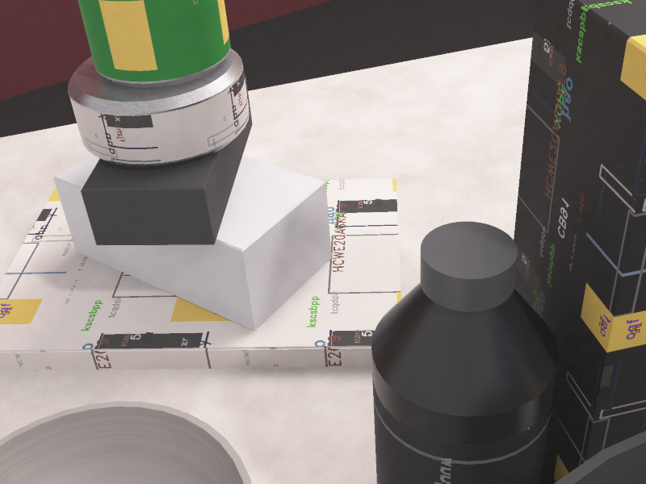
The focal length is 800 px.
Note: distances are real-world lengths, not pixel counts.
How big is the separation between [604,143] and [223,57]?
0.683ft

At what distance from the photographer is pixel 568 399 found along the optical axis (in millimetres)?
281

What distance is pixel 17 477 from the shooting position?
1.091ft

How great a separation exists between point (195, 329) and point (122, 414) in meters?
0.08

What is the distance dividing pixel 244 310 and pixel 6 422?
0.13m

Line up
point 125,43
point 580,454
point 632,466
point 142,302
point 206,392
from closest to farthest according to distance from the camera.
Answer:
point 632,466 → point 580,454 → point 125,43 → point 206,392 → point 142,302

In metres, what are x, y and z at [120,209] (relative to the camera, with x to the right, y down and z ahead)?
(-0.094, -0.015, 0.374)

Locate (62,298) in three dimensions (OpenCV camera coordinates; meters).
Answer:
(-0.143, 0.031, 0.442)

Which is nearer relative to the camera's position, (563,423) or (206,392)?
(563,423)

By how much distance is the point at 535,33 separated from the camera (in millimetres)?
254

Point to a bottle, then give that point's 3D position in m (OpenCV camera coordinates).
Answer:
(463, 369), at (0.044, 0.040, 0.251)

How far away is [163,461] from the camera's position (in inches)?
13.41

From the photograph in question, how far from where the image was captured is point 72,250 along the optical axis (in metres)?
0.48

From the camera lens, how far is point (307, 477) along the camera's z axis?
1.154ft

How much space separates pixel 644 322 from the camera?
242mm

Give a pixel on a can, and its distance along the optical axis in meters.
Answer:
[160, 116], 0.360 meters

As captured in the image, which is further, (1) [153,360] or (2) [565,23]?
(1) [153,360]

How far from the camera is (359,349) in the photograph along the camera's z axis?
397 millimetres

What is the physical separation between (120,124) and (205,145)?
40 millimetres
